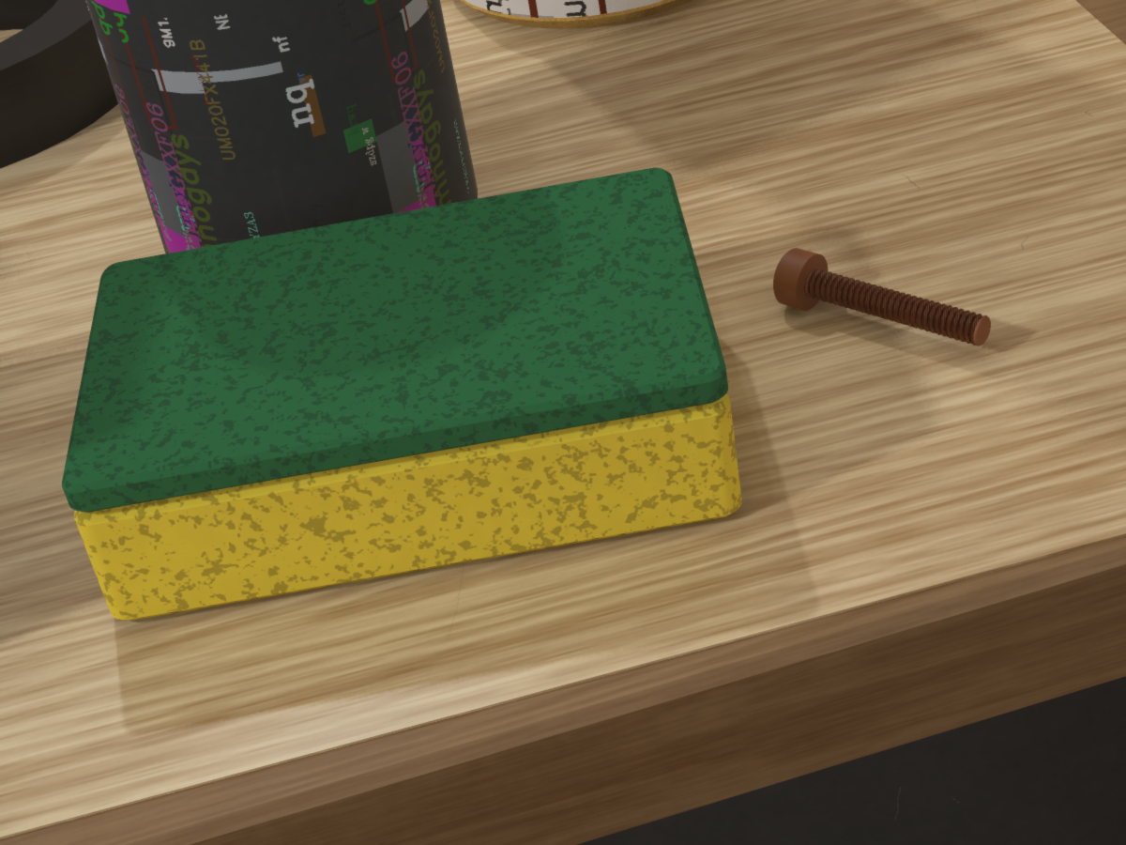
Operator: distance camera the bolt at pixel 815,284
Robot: It's about 380 millimeters away.
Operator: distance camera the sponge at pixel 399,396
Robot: It's about 327 millimeters away.
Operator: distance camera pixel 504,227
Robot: It's about 367 millimeters away.
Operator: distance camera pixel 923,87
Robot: It's about 451 millimeters away.
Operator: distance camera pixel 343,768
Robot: It's about 305 millimeters away.
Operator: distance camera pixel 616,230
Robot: It's about 360 millimeters away.
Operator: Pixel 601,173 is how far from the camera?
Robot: It's roughly 441 millimeters from the lens.
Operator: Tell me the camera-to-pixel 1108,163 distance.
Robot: The camera is 413 millimeters from pixel 1108,163.
